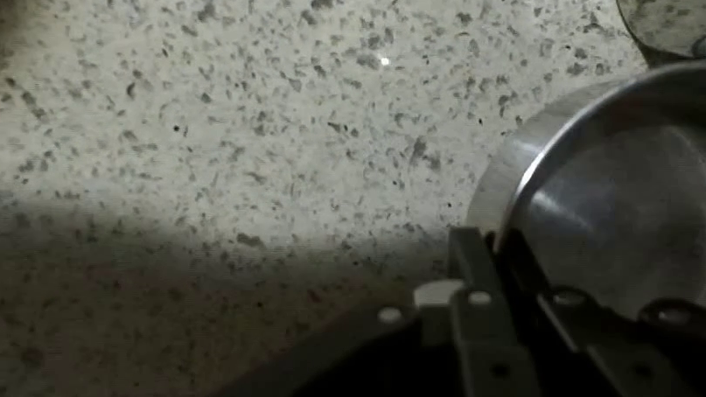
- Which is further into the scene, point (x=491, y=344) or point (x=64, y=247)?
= point (x=64, y=247)
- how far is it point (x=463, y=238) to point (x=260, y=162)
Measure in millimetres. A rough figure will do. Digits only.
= 112
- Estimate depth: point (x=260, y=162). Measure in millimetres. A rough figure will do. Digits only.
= 249
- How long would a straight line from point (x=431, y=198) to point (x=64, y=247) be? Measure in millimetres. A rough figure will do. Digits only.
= 145
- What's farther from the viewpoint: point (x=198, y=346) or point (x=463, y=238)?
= point (x=198, y=346)
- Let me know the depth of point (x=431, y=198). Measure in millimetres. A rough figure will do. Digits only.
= 270
